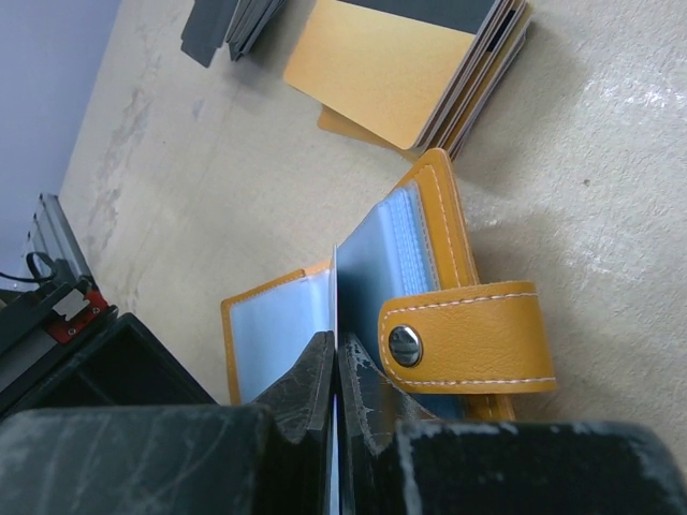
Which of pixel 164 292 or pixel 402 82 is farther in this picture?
pixel 164 292

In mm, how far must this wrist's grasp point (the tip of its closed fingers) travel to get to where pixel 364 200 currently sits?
67

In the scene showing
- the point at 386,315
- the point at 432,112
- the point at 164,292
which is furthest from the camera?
the point at 164,292

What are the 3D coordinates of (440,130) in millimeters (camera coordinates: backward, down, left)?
(-145, -40, -30)

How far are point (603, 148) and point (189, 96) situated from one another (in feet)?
0.983

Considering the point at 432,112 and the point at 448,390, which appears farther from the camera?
the point at 432,112

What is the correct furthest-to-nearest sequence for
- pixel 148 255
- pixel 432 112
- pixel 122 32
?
pixel 122 32, pixel 148 255, pixel 432 112

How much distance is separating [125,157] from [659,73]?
42.2 cm

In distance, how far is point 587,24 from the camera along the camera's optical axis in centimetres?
13.6

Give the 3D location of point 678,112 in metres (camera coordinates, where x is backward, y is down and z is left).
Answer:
(-0.115, -0.036, -0.083)

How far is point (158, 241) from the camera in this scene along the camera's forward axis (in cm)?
33.3

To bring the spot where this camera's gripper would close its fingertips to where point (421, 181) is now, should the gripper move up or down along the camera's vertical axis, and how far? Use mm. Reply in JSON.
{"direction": "up", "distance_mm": 47}

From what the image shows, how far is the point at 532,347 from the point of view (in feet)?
0.286

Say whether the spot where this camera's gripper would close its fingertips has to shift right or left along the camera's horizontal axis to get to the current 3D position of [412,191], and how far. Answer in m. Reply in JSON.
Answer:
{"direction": "right", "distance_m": 0.019}

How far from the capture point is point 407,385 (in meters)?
0.102

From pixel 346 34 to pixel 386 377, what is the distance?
4.89 inches

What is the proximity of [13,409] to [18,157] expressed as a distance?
582 millimetres

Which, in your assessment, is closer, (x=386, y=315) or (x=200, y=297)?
(x=386, y=315)

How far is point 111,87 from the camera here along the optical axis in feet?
1.689

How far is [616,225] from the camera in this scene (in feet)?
0.392

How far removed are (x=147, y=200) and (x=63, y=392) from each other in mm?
244

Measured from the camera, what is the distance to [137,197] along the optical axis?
382 mm

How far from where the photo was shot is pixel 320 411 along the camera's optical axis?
81 mm

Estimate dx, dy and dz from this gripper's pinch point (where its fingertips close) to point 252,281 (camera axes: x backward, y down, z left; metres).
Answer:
(-0.088, -0.016, 0.044)

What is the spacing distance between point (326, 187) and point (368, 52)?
6.5cm

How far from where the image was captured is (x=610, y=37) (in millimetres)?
130

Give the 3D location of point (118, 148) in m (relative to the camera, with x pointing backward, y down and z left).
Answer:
(-0.449, -0.105, 0.217)
